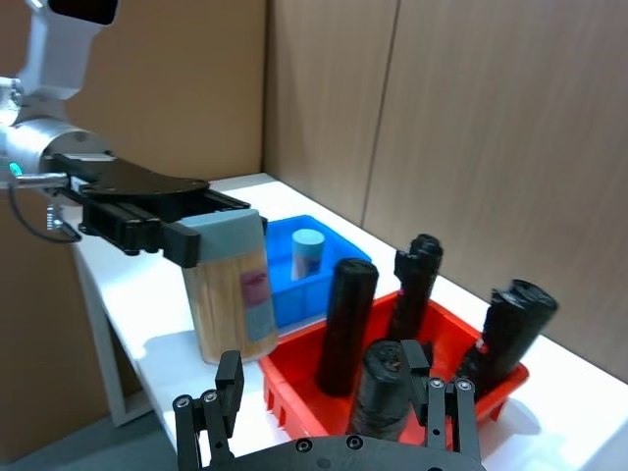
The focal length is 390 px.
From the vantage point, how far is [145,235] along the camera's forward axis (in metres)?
0.195

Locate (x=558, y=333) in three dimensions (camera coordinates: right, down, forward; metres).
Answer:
(0.358, 0.141, 0.555)

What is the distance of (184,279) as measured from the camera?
0.679ft

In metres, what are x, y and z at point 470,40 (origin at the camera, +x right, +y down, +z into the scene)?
(0.229, -0.283, 0.555)

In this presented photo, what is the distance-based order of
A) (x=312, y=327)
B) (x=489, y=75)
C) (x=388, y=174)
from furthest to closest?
(x=388, y=174), (x=489, y=75), (x=312, y=327)

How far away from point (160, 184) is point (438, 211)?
0.523 m

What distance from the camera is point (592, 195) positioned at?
0.483m

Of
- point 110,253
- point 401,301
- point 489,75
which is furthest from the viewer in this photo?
point 110,253

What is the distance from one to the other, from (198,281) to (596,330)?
551 millimetres

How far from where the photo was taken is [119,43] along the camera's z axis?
0.718 meters

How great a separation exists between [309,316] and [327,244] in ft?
0.453

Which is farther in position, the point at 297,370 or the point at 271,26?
the point at 271,26

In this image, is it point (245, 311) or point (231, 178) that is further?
point (231, 178)

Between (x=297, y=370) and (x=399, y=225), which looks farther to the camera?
(x=399, y=225)

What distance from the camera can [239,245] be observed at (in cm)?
20.3

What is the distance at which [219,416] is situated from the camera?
0.133m

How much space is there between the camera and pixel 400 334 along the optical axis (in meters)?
0.490

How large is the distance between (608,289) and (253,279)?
0.503m

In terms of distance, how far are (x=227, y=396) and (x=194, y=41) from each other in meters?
0.835

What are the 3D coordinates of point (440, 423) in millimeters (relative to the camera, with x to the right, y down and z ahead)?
(42, 61, 125)

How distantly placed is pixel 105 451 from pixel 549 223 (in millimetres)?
1127

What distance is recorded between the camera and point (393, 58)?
66.0 cm

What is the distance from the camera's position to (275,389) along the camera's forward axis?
35.8 centimetres
